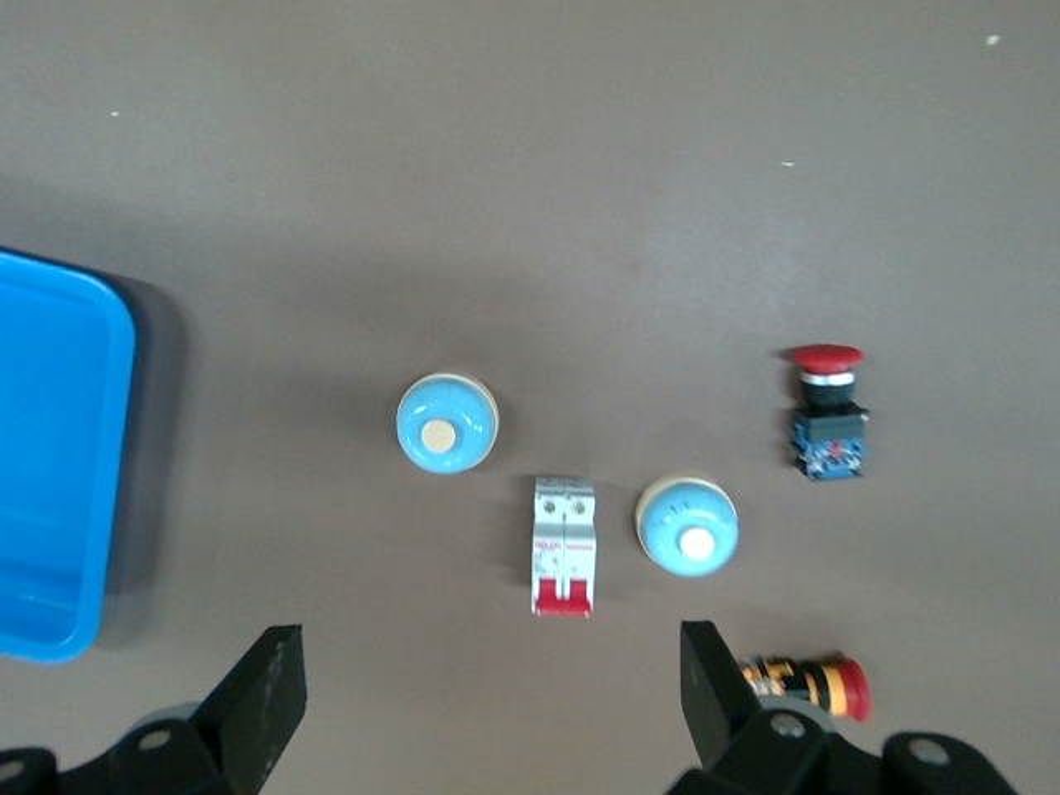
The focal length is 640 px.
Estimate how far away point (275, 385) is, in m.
0.414
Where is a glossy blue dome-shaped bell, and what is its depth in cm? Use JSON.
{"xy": [448, 413], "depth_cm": 37.5}
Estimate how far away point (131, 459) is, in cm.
42.6
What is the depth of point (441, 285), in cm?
39.8
